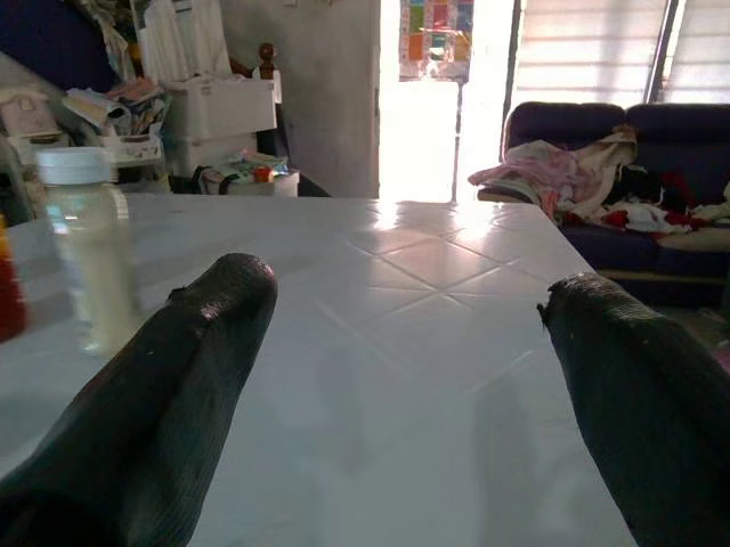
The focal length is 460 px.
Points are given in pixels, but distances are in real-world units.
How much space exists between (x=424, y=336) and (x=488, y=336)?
0.156ft

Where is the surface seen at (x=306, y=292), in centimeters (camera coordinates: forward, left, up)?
(41.5, 5.2, -2.1)

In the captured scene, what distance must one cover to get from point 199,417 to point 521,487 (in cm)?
19.1

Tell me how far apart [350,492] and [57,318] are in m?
0.292

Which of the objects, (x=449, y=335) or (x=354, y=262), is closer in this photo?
(x=449, y=335)

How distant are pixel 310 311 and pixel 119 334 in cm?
14.1

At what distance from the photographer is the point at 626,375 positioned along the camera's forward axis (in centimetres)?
7.3

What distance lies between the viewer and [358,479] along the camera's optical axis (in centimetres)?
21.5

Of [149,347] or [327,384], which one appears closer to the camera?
[149,347]

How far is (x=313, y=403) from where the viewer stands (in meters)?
0.266

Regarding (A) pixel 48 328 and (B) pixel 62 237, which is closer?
(B) pixel 62 237

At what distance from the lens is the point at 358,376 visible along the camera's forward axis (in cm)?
29.3

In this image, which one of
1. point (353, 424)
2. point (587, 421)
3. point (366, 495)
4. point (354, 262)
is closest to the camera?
point (587, 421)

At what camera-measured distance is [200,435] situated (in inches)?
2.65

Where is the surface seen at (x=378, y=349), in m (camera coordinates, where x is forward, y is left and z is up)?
(0.325, -0.010, -0.057)

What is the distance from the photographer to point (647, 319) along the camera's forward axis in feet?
0.247

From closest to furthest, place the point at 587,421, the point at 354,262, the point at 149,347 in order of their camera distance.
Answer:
the point at 149,347
the point at 587,421
the point at 354,262

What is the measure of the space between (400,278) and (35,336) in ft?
0.992

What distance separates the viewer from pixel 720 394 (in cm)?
6.2

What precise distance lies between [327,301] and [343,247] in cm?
15.0

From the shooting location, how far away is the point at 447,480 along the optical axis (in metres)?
0.214

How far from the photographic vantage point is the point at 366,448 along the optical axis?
233 mm

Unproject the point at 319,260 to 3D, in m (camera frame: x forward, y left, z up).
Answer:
(0.498, 0.047, 0.009)
